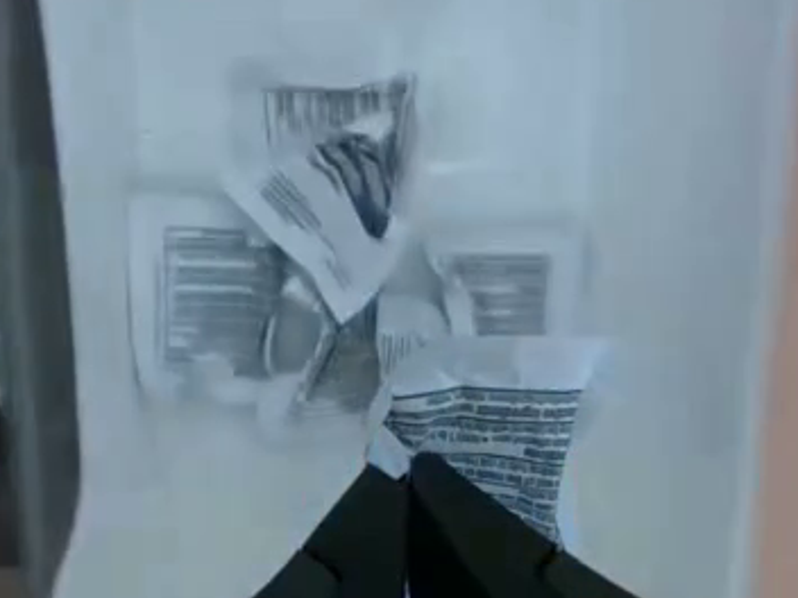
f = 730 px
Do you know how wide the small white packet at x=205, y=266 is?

The small white packet at x=205, y=266 is roughly 0.041 m across.

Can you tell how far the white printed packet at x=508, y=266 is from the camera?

The distance between the lens and the white printed packet at x=508, y=266 is 0.205 m.

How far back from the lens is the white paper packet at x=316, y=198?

The white paper packet at x=316, y=198 appears at a camera distance of 0.189 m.

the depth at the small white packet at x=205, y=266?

Judging by eye, the small white packet at x=205, y=266 is 0.200 m from the camera.

